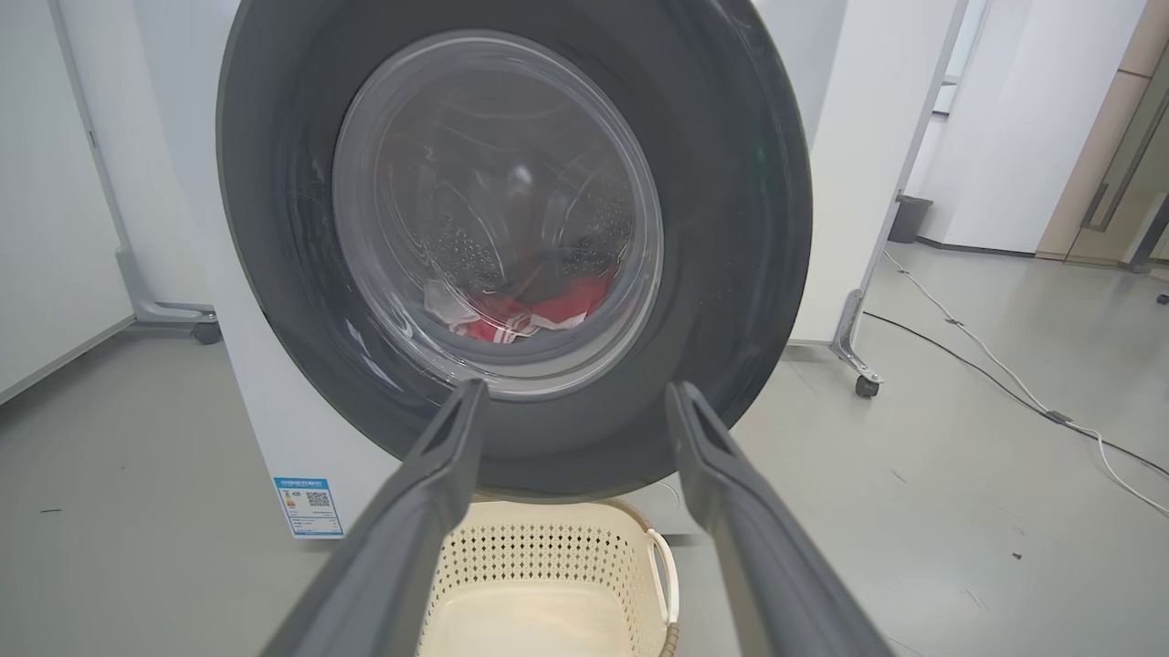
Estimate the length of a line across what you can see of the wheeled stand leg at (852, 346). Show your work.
Physical span ≈ 24.4 cm
Edges: (844, 309), (864, 397)
Span in pixels = √((864 - 844)² + (397 - 309)²) = 90 px
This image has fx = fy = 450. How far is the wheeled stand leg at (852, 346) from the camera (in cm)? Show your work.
Distance from the camera = focal length · physical span / span in pixels = 450 · 24.4 / 90 = 122.0 cm
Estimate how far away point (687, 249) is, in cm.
30.6
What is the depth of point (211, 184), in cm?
39.3
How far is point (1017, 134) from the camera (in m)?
2.528
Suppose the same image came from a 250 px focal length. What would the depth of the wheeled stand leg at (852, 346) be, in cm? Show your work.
Distance from the camera = focal length · physical span / span in pixels = 250 · 24.4 / 90 = 67.8 cm
